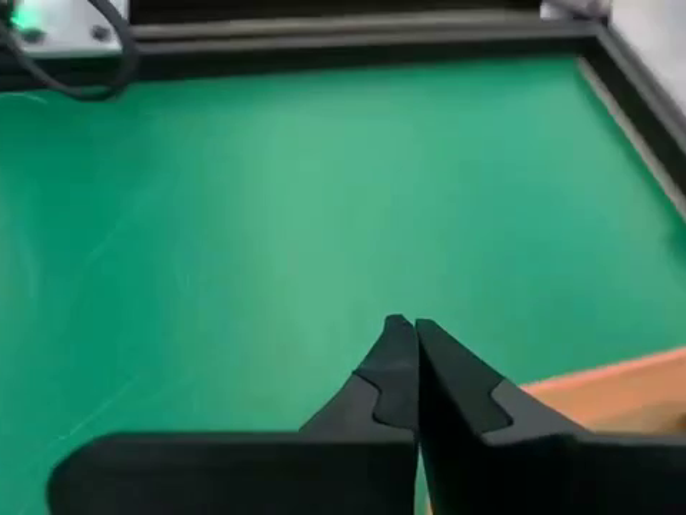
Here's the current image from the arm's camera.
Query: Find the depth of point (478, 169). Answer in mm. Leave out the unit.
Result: 236
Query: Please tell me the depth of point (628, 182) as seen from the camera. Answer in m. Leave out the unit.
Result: 0.242
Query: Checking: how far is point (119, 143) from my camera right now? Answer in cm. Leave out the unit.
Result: 22.8
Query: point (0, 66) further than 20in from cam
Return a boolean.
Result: False
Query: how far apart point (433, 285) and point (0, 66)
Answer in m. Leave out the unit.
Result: 0.233
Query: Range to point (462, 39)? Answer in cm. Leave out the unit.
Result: 27.2
